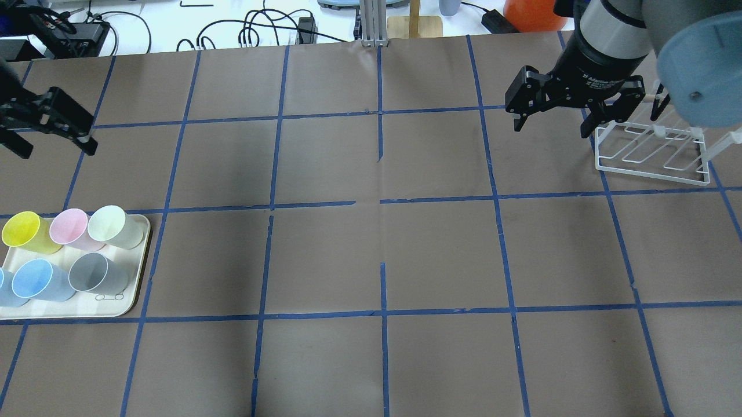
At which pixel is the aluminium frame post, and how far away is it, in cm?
(373, 13), 97.0 cm
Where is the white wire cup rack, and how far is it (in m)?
(684, 155), 0.887 m
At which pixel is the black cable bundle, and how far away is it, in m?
(303, 24), 1.204 m
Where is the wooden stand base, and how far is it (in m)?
(415, 25), 1.144 m
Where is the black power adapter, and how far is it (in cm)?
(496, 23), 115.4 cm
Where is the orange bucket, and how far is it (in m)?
(526, 15), 1.102 m
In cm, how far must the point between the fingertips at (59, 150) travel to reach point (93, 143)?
5.6
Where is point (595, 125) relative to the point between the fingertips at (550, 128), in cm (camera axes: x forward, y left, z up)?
-3.7, -4.3, -0.3
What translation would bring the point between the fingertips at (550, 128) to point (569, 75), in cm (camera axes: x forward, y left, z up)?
-12.8, 3.5, 3.2
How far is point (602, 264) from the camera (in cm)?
80.2
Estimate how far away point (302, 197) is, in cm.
89.8
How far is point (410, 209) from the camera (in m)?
0.871
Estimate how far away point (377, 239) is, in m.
0.849
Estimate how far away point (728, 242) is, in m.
0.804
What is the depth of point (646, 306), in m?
0.768
